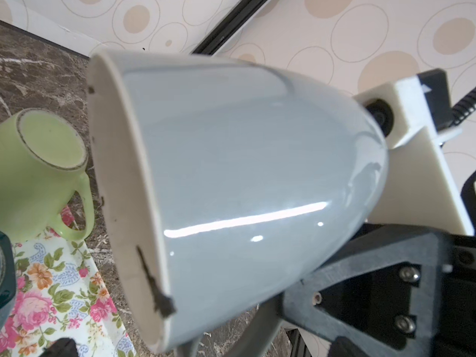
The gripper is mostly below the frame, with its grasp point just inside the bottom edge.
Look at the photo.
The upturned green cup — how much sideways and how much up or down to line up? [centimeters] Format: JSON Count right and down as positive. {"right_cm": -13.2, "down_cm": -2.0}
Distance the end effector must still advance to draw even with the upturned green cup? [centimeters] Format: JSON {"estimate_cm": 12.4}
